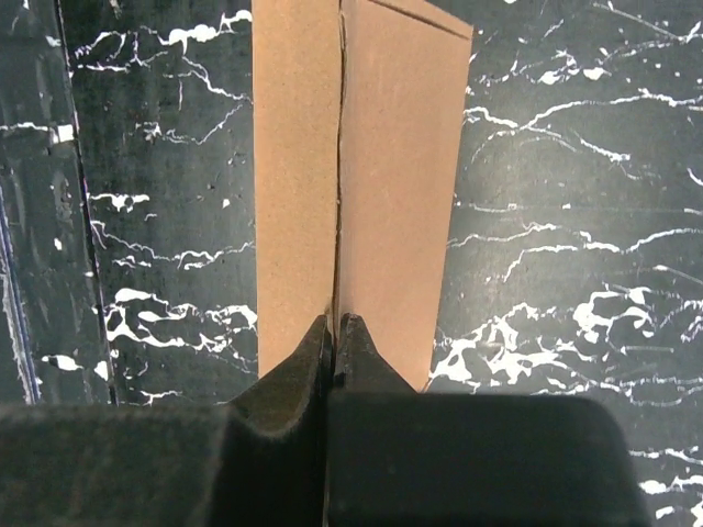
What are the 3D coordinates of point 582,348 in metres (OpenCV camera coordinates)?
(0.137, 0.050, 0.277)

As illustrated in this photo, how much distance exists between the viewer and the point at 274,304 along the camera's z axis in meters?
0.159

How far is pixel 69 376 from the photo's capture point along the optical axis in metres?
0.354

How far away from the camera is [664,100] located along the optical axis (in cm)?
23.9

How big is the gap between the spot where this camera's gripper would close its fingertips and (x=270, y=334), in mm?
27

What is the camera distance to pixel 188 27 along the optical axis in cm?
27.5

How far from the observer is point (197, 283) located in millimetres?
314

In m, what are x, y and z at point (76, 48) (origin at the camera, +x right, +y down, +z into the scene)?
(-0.166, -0.130, 0.290)

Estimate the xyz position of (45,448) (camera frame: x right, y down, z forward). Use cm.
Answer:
(-2.0, 1.2, 3.1)

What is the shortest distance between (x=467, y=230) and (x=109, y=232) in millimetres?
230

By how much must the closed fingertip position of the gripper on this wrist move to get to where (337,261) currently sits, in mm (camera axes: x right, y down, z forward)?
(0, -20, -2)

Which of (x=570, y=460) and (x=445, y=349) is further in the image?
(x=445, y=349)

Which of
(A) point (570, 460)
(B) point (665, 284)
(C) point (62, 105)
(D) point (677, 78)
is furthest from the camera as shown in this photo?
(C) point (62, 105)

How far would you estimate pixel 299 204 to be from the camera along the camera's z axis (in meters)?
0.144

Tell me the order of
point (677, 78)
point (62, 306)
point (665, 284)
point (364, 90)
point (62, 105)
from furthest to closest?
point (62, 306) > point (62, 105) > point (665, 284) > point (677, 78) > point (364, 90)

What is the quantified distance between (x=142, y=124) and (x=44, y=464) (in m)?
0.301

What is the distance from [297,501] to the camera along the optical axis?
60 millimetres

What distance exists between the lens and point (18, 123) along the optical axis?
31.2 centimetres

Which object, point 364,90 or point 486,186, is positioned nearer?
point 364,90

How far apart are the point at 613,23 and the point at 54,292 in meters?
0.383

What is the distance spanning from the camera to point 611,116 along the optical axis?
0.246 metres

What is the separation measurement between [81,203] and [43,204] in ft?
0.093

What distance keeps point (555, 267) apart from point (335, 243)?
174 mm

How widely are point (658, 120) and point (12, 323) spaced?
43.5 cm

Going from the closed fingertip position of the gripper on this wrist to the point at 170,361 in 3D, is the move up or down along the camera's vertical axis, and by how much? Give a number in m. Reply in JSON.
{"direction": "down", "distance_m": 0.049}

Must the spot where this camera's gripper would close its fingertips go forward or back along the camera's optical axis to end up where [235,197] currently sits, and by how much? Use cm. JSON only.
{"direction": "forward", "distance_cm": 14.5}

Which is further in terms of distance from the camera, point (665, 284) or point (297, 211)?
point (665, 284)
